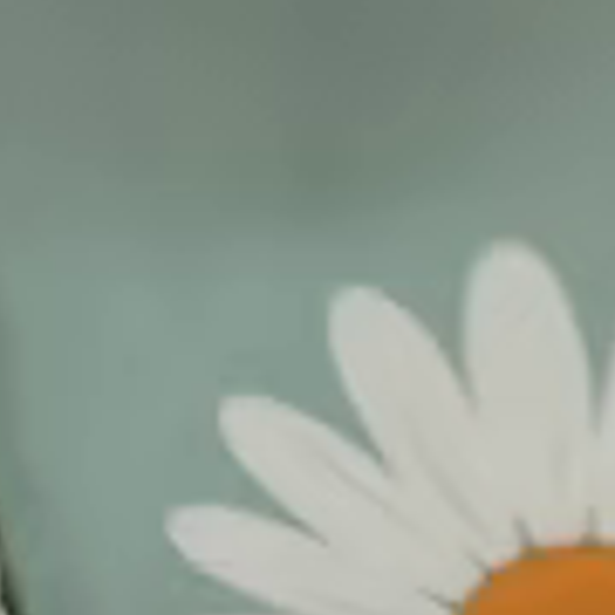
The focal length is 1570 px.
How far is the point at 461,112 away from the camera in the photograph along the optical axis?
190 mm

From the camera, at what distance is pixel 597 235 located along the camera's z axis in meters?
0.19

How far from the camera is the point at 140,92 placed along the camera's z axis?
0.20m

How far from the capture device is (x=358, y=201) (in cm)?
19.7

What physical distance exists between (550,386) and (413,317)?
0.02m

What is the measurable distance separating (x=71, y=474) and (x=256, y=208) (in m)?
0.05

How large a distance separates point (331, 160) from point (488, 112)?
0.02 metres

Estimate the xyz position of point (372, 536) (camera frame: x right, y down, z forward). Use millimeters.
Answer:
(9, 31, 212)

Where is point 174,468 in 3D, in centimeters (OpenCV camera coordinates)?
(-1.8, 2.2, 21.7)

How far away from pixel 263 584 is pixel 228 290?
4.4cm

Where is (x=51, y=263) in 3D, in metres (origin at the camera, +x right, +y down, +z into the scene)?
(-0.034, -0.006, 0.211)

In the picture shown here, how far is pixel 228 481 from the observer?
0.21 m

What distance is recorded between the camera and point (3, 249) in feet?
0.70

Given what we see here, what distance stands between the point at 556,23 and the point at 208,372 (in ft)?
0.20

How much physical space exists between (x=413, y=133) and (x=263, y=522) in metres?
0.06

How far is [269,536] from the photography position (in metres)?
0.22

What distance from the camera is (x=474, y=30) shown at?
187 mm

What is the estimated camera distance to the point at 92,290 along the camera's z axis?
0.693 feet
